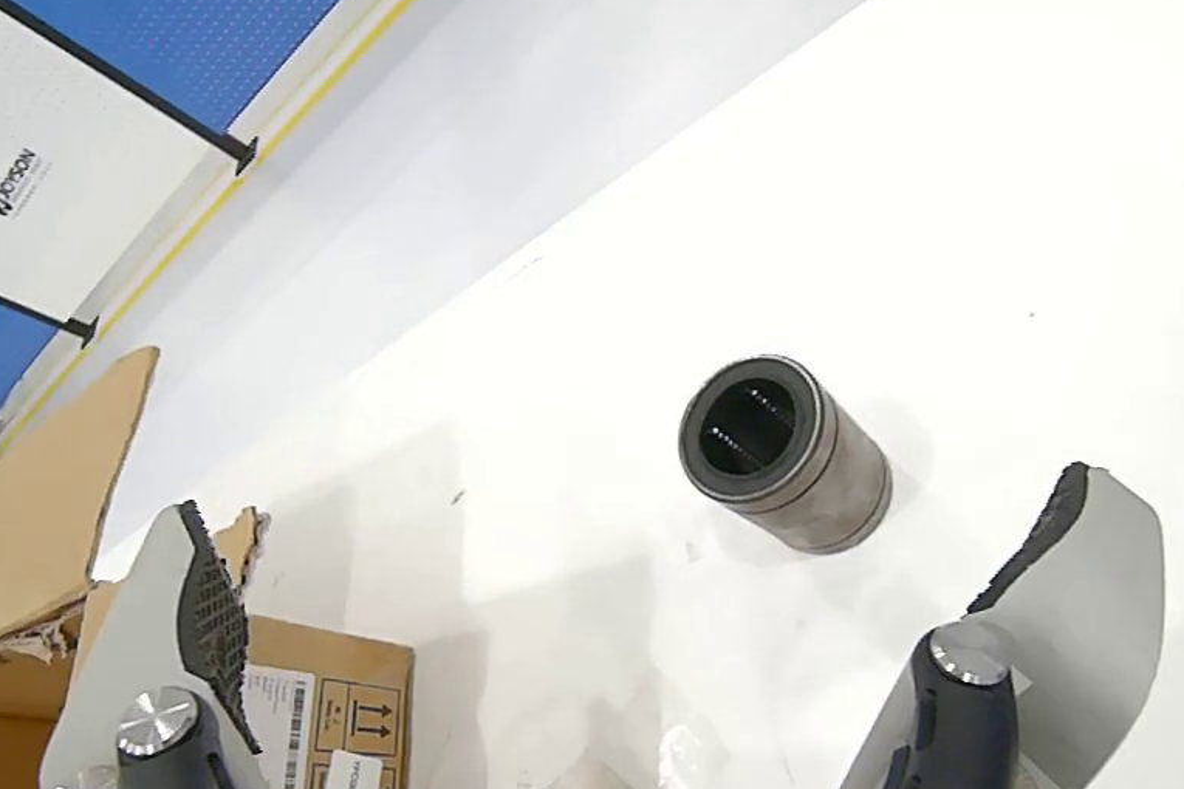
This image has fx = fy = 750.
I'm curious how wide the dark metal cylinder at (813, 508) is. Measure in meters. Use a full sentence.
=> Edge to edge, the dark metal cylinder at (813, 508) spans 0.047 meters.
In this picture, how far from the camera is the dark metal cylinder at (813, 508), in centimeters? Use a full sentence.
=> From the lens, the dark metal cylinder at (813, 508) is about 24.3 centimeters away.
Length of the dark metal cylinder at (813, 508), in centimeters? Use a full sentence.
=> The length of the dark metal cylinder at (813, 508) is about 8.1 centimeters.
